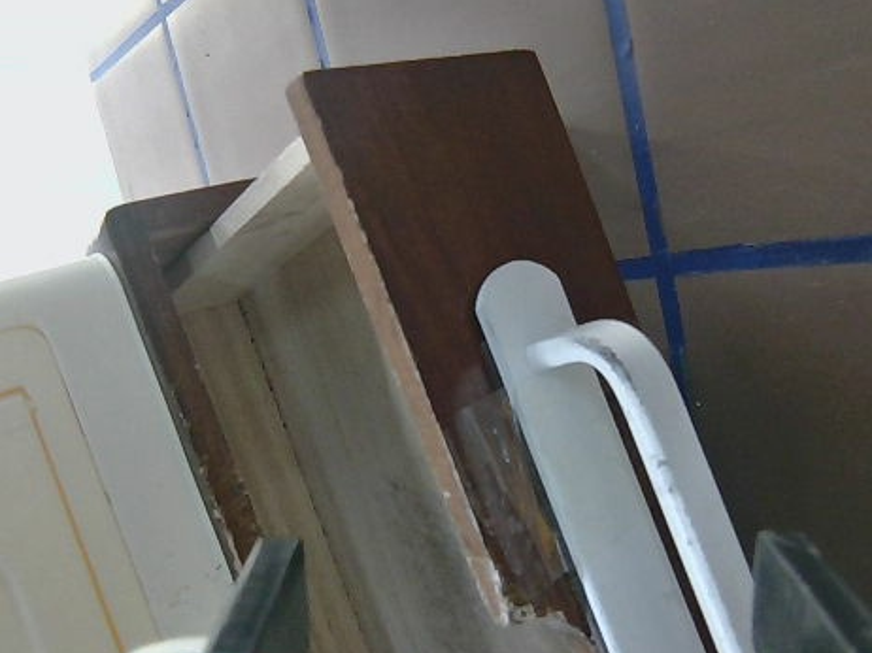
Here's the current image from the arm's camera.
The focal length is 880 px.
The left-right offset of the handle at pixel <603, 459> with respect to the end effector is 0.9 in to the right.
